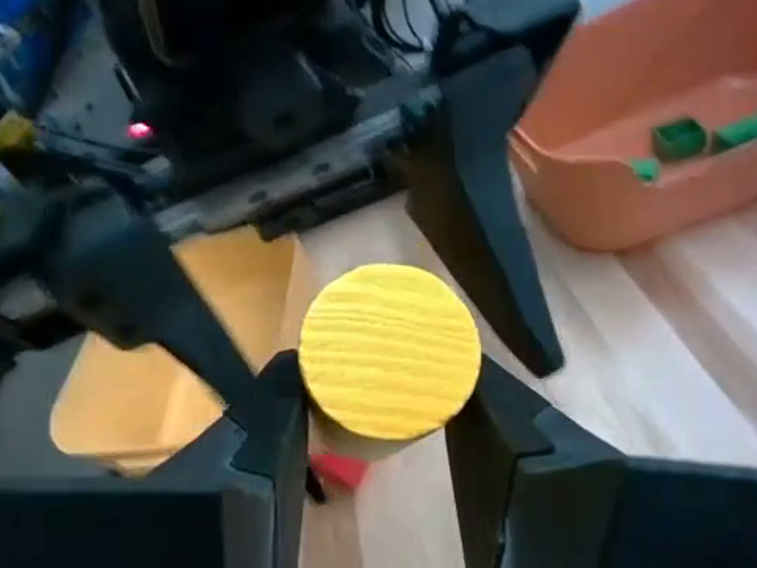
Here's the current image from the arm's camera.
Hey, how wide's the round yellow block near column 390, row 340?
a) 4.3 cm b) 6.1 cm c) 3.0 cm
c
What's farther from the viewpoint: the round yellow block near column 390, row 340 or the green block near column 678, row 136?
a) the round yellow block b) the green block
b
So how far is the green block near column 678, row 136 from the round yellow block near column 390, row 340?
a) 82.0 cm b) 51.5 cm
b
